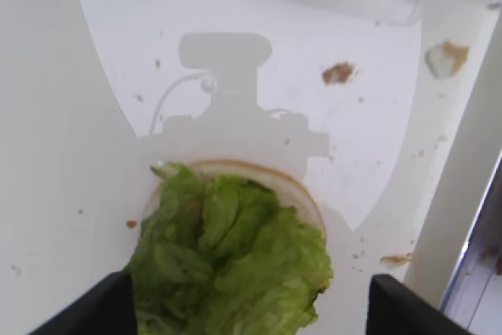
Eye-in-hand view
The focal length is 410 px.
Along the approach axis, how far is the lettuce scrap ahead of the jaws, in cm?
3.9
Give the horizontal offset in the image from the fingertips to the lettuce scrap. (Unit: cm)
0.8 left
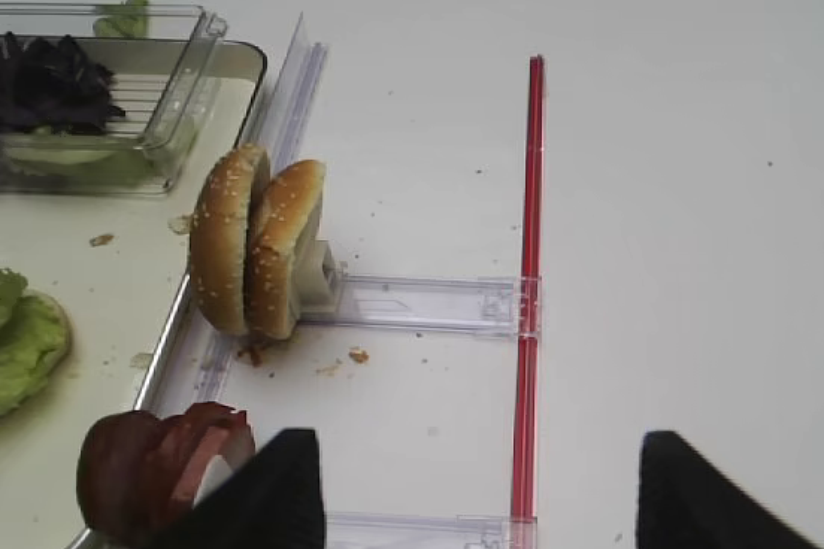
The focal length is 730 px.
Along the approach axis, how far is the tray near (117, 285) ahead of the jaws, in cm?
28.9
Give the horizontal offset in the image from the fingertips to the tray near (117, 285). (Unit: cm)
20.5 left
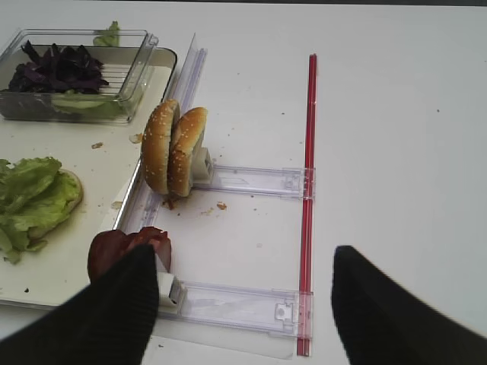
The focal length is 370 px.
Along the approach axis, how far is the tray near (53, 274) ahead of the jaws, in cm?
19.8
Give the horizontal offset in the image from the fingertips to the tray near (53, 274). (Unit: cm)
18.2 left
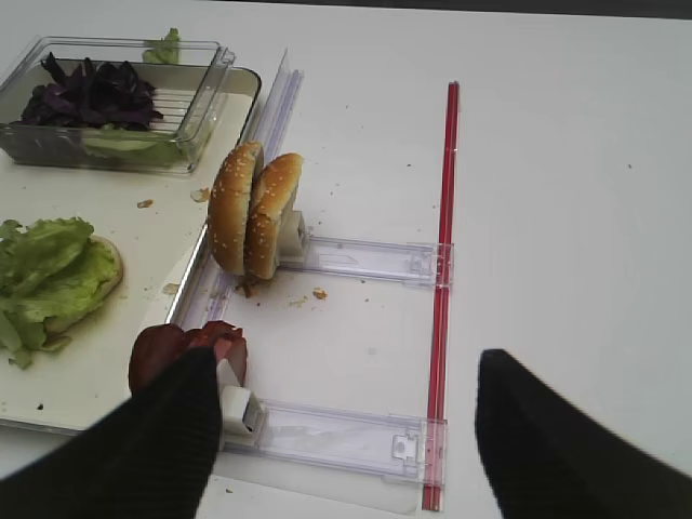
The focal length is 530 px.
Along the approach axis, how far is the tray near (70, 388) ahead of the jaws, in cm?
19.7
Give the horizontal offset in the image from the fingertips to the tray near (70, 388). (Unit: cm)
18.5 left
